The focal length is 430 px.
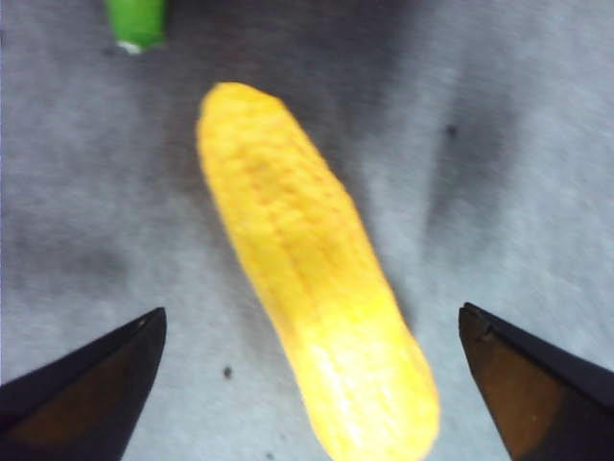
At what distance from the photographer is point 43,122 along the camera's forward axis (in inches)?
5.15

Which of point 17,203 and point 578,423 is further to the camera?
point 17,203

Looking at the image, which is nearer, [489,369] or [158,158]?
[489,369]

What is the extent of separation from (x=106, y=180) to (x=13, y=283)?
43mm

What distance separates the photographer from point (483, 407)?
0.642 ft

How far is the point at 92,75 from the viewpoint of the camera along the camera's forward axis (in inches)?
5.21

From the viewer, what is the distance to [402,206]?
0.169 meters

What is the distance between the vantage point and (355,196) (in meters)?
0.163

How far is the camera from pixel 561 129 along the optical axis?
0.602ft

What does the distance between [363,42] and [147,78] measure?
74mm

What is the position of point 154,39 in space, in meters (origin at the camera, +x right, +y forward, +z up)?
(-0.045, 0.125, 0.055)

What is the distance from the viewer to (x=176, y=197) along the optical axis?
145 mm

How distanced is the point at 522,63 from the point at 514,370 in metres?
0.126

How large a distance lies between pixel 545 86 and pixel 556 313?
100 millimetres

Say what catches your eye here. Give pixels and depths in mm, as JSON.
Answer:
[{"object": "lumpy yellow vegetable", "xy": [317, 318], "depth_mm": 122}]

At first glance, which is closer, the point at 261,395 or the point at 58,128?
the point at 58,128

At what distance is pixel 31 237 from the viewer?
0.135 metres

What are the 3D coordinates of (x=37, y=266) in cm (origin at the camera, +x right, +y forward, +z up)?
(-8.6, 13.7, -1.1)
